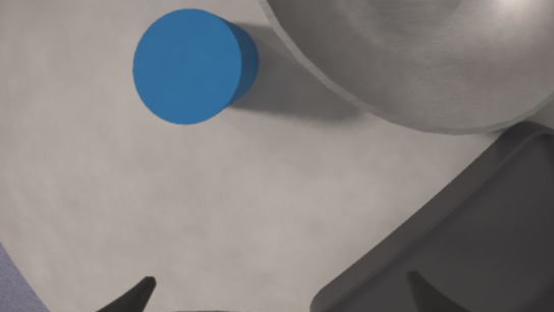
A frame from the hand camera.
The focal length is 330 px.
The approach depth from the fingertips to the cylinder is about 4.2 cm.
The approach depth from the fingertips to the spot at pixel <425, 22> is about 9.6 cm.
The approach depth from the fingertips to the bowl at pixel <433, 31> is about 9.5 cm.
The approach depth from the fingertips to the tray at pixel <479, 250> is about 9.9 cm.
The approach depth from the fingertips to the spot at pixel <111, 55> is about 9.5 cm.
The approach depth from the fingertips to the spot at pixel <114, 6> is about 9.5 cm.
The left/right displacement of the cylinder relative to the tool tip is 3.5 cm to the left.
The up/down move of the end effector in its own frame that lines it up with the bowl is 9.5 cm up.
